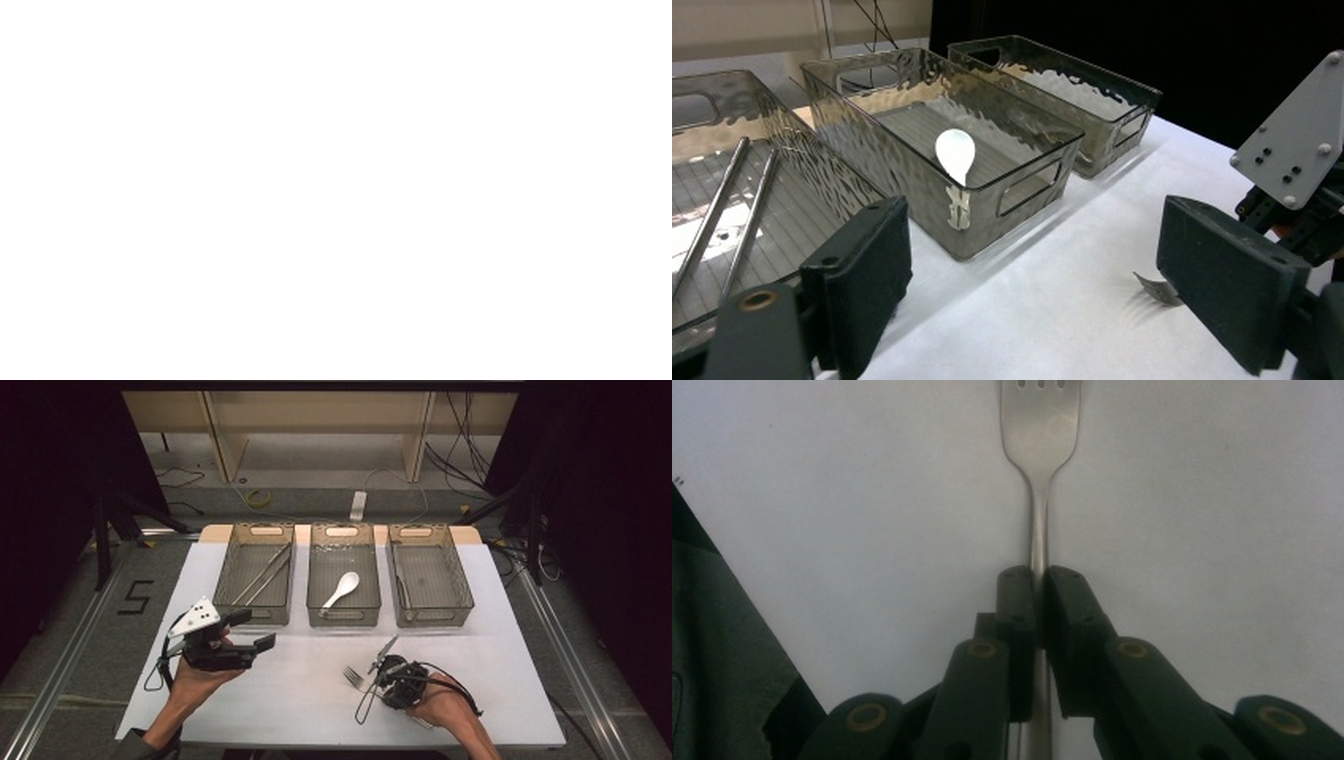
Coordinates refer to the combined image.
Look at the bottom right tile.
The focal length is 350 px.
Comparing the fork seen at (1037, 475) and pixel (1113, 698), the smaller distance from the camera belongs to pixel (1113, 698).
When pixel (1072, 569) and pixel (770, 739) are compared by camera distance, the farther is pixel (770, 739).
The estimated distance from pixel (770, 739) to the fork seen at (1037, 475) is 161 mm.
In the real scene, pixel (831, 533) and pixel (1113, 698) are separated by 97 mm, point to point.
The camera's distance to pixel (913, 654) comes out to 113 mm.
